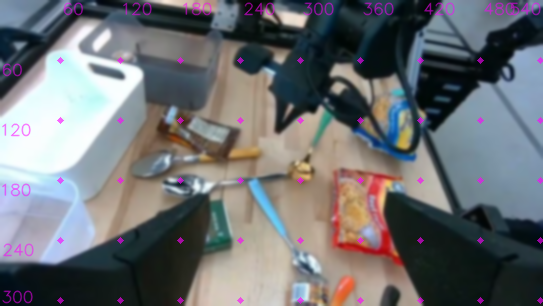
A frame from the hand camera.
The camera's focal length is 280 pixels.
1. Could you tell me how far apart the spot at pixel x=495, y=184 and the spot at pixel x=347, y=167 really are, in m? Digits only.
1.72
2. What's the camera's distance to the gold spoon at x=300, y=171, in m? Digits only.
0.42
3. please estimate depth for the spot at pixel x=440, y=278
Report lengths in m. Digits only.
0.08
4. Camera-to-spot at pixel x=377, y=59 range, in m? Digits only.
0.27
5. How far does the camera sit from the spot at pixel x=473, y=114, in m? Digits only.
2.05
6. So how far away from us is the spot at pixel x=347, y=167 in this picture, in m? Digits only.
0.46
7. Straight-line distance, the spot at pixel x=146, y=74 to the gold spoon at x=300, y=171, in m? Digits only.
0.28
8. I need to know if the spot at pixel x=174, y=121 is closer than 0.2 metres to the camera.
No.
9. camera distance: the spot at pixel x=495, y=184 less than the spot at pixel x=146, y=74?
No.
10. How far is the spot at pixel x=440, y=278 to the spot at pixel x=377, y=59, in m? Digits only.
0.24
